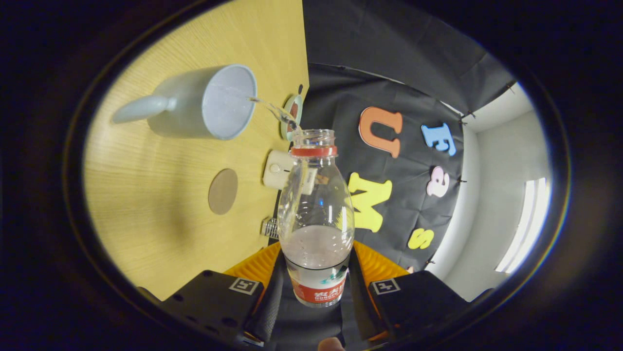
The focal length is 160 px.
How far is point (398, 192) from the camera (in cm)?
91.5
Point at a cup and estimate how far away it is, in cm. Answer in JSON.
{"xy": [197, 106], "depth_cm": 8.5}
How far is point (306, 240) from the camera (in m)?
0.096
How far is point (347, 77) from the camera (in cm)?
83.1
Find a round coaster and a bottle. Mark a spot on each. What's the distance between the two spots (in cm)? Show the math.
Round coaster: at (224, 186), depth ≈ 29.0 cm
Bottle: at (314, 211), depth ≈ 9.5 cm
Difference across the image ≈ 18.9 cm
Depth difference = 29.0 - 9.5 = 19.5 cm
Distance = √(difference across the image² + depth difference²) = √(18.9² + 19.5²) = 27.2 cm
